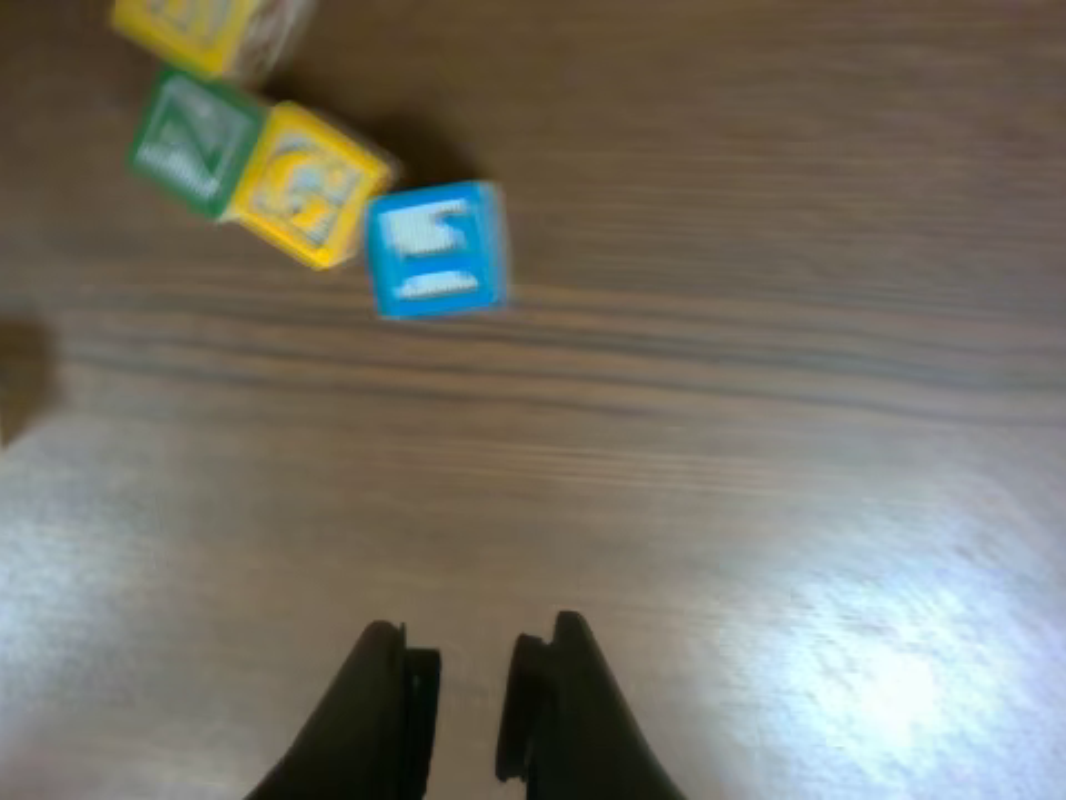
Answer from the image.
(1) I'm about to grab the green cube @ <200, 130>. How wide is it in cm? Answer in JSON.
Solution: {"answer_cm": 2.8}
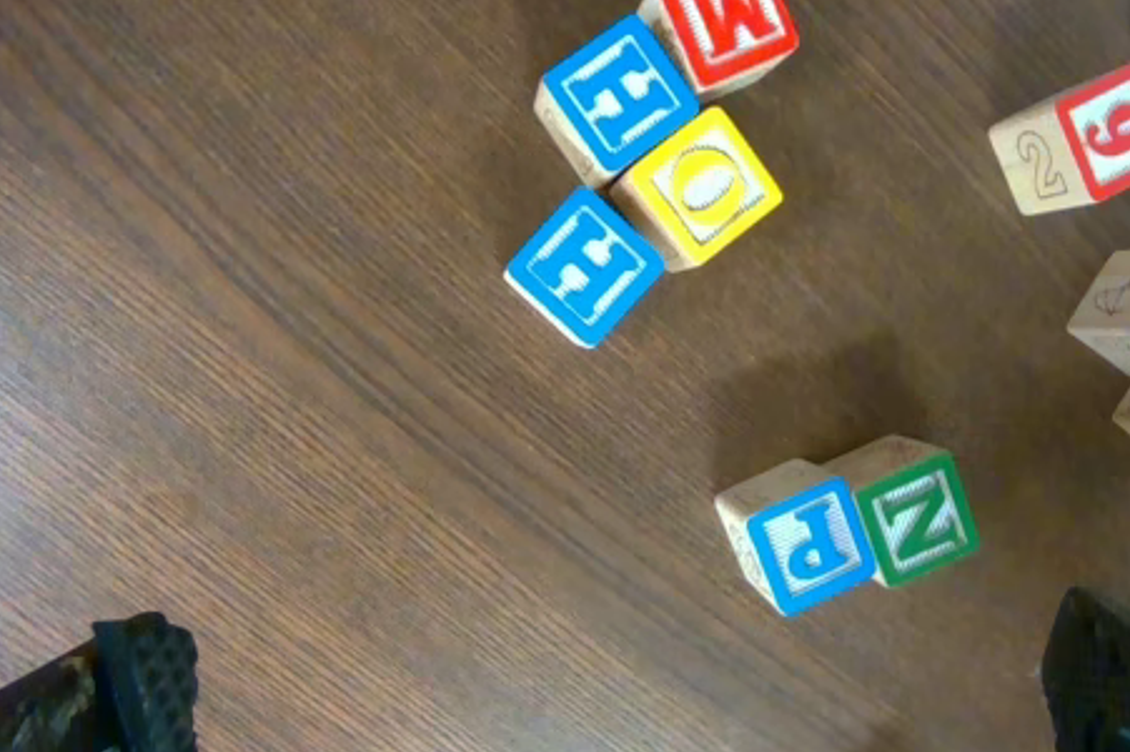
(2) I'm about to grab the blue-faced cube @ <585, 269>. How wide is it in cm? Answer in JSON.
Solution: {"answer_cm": 3.0}
